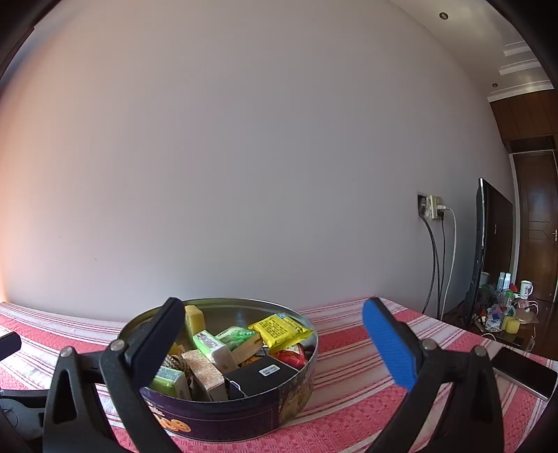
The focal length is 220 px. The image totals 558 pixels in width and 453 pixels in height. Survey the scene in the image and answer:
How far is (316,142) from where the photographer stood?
1.473 ft

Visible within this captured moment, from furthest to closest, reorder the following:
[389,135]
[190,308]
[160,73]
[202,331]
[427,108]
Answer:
[427,108] > [389,135] > [160,73] > [190,308] > [202,331]

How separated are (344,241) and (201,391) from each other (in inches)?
16.73

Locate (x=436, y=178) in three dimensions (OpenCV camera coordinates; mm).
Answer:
(612, -224, 598)

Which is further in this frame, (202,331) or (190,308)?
(190,308)

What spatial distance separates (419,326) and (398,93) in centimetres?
73.9

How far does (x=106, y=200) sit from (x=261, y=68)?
461 millimetres

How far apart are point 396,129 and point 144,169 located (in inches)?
27.34

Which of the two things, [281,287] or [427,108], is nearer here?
[281,287]

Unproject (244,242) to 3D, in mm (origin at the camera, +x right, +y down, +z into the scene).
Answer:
(-53, 8, 419)

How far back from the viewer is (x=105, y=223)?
1.106 ft

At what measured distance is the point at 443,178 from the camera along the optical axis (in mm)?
614

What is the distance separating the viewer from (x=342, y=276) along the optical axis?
490 mm

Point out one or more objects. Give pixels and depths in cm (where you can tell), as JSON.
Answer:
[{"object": "phone", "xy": [523, 371]}, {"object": "yellow packet", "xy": [281, 328], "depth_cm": 25.8}, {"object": "black box", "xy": [262, 375], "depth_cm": 16.5}, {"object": "TV", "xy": [494, 258]}, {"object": "cluttered side table", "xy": [502, 307]}]

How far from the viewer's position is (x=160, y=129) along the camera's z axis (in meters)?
0.353

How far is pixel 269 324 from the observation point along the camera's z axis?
10.87 inches

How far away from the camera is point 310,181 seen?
0.451 m

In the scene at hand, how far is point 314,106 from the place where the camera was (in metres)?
0.443
